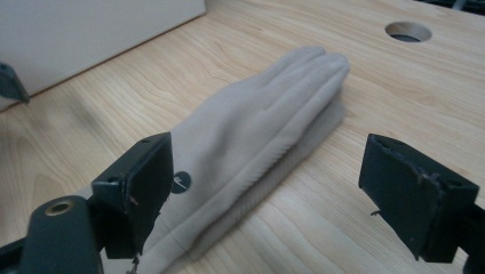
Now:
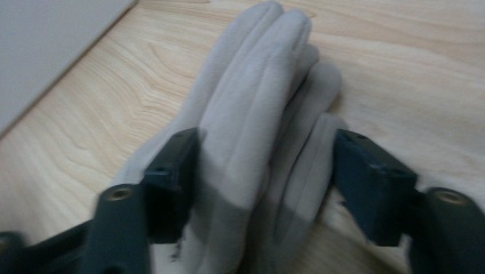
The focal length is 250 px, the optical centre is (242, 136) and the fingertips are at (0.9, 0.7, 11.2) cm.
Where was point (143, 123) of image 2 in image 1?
[212, 85]
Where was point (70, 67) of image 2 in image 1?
[147, 40]
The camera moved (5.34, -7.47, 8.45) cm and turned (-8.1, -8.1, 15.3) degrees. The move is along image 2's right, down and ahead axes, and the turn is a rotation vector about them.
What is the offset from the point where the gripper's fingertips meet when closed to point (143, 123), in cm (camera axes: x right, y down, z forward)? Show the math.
In image 1: (212, 85)
Lens distortion: small
Corrected for the turn = (212, 85) rotated by (8.1, 8.1, -15.3) degrees = (229, 53)
Shift in x = 229 - 143 = 86 px
Pixels from centre = 229 - 242 = -13 px
Depth = (focal length * move right - pixels from centre * move ahead) / shift = (250 * 5.34 - (-13) * 8.45) / 86 = (1335 - (-109.85)) / 86 = 1444.85 / 86 = 16.8 cm
Right of the camera = (x - centre x) * depth / focal length = (143 - 242) * 16.8 / 250 = -6.7 cm
Down from the camera = (y - centre y) * depth / focal length = (123 - 136) * 16.8 / 250 = -0.9 cm
From the fingertips = (right, down, depth) - fingertips = (-6.7, -0.9, 16.8) - (0.9, 0.7, 11.2) = (-7.6, -1.6, 5.6) cm
If I closed now, would that point be between the fingertips? no
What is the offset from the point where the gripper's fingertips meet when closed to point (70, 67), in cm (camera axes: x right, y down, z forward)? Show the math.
In image 1: (147, 40)
Lens distortion: small
Corrected for the turn = (147, 40) rotated by (8.1, 8.1, -15.3) degrees = (155, 28)
Shift in x = 155 - 70 = 85 px
Pixels from centre = 155 - 242 = -87 px
Depth = (focal length * move right - pixels from centre * move ahead) / shift = (250 * 5.34 - (-87) * 8.45) / 85 = (1335 - (-735.15)) / 85 = 2070.15 / 85 = 24.4 cm
Right of the camera: about -17.0 cm
Down from the camera: about -6.8 cm
From the fingertips = (right, down, depth) - fingertips = (-17.0, -6.8, 24.4) - (0.9, 0.7, 11.2) = (-17.9, -7.5, 13.2) cm
If I closed now, would that point be between the fingertips? no
